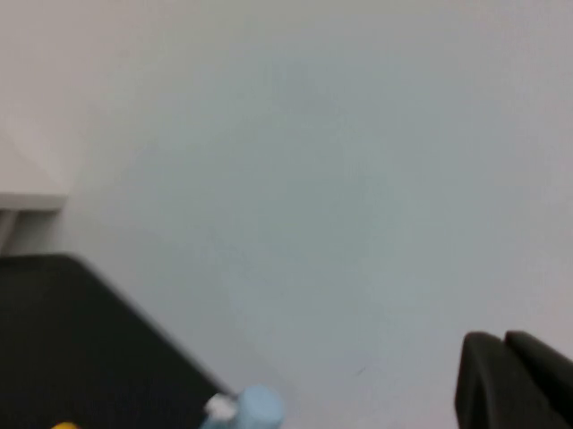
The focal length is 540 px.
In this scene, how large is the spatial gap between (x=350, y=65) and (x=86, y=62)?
46.6 centimetres

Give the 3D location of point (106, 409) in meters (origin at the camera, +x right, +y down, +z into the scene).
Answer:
(-0.201, 0.220, 0.632)

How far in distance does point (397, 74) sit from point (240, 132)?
0.229m

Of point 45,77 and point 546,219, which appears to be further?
point 45,77

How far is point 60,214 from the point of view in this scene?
0.930 metres

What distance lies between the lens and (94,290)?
0.857 metres

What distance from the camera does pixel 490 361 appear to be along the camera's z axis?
0.098 metres

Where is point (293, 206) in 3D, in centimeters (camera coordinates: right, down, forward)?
(1.9, -1.9, 72.0)

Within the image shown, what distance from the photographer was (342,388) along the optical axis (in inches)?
26.91

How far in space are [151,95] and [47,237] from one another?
0.323 meters

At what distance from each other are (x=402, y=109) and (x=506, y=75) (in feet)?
0.385

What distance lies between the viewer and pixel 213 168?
0.782 metres

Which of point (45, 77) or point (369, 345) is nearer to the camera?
point (369, 345)

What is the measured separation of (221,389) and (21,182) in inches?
19.26

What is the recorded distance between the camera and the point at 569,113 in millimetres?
576

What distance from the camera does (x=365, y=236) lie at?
2.216 ft

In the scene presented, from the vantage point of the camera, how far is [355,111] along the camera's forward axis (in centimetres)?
68.0

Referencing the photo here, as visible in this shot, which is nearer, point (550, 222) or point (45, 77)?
point (550, 222)

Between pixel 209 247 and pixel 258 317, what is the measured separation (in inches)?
5.02

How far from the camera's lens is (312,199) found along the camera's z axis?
0.707 meters

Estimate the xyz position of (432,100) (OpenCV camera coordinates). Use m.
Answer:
(0.180, -0.142, 0.638)
